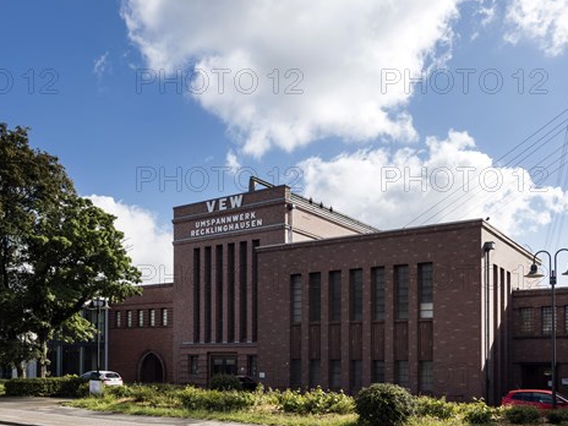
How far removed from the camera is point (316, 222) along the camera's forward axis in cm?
4980

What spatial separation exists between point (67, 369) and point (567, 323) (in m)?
44.2

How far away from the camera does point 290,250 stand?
41.7 metres

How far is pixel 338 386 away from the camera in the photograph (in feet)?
127

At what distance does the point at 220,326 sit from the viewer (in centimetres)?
4910

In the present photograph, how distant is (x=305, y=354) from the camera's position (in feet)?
131

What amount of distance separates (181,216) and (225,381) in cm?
2251

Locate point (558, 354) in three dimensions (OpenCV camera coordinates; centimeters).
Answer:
(1536, 792, 3800)

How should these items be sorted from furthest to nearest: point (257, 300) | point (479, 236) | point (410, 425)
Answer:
1. point (257, 300)
2. point (479, 236)
3. point (410, 425)

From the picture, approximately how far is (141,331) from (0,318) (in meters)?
21.1

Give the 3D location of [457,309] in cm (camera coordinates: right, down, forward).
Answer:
(897, 499, 3497)

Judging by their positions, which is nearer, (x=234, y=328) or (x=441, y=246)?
(x=441, y=246)

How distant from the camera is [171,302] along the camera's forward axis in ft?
181

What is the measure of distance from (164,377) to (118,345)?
753 cm

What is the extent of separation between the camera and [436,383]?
3490 centimetres

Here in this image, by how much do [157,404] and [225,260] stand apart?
20.7m

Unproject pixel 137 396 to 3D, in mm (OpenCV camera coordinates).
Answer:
(-6707, 8394, 30305)

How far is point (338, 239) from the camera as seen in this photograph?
39327mm

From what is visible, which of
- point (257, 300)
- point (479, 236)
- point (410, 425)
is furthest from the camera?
point (257, 300)

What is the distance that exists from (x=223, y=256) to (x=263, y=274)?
7.08m

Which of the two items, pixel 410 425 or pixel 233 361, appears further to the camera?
pixel 233 361

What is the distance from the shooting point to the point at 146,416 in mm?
26337

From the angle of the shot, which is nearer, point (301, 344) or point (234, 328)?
point (301, 344)
